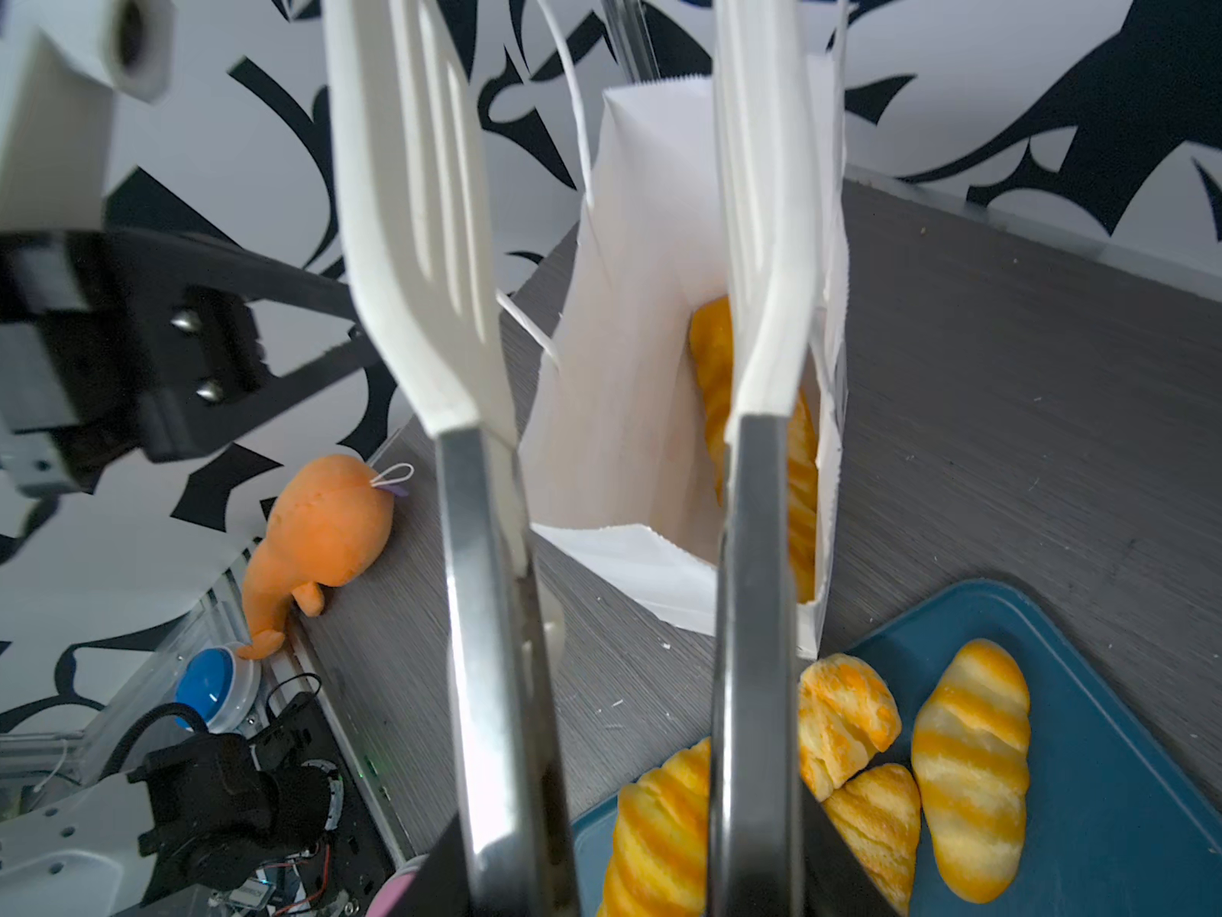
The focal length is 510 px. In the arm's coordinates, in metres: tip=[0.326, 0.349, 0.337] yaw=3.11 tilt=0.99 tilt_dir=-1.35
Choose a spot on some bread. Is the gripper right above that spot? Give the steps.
Bread: at (972, 727)
Going straight down, the gripper lands at: (634, 758)
Gap right in the image: about 0.107 m
Gap up in the image: about 0.009 m
Image right, in the arm's axes = (cos(yaw), sin(yaw)) = (cos(3.11), sin(3.11)) = (-1.000, 0.032)
Image up, in the arm's axes = (-sin(yaw), cos(yaw)) = (-0.032, -1.000)
Move = gap right * image right + gap up * image up = 0.107 * (-1.000, 0.032) + 0.009 * (-0.032, -1.000) = (-0.107, -0.006) m
New position = tip + move = (0.326, 0.349) + (-0.107, -0.006) = (0.219, 0.343) m
Distance to move = sqrt((-0.107)^2 + (-0.006)^2) = 0.107 m
Lined up (within 0.02 m)? 0.107 >= 0.02, so no
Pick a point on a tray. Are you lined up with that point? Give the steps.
Tray: at (1135, 848)
Going straight down, the gripper lands at: (634, 758)
Gap right in the image: about 0.178 m
Gap up in the image: about -0.047 m
Image right, in the arm's axes = (cos(yaw), sin(yaw)) = (cos(3.11), sin(3.11)) = (-1.000, 0.032)
Image up, in the arm's axes = (-sin(yaw), cos(yaw)) = (-0.032, -1.000)
Move = gap right * image right + gap up * image up = 0.178 * (-1.000, 0.032) + (-0.047) * (-0.032, -1.000) = (-0.176, 0.053) m
New position = tip + move = (0.326, 0.349) + (-0.176, 0.053) = (0.150, 0.402) m
Distance to move = sqrt((-0.176)^2 + 0.053^2) = 0.184 m
Lined up (within 0.02 m)? 0.184 >= 0.02, so no
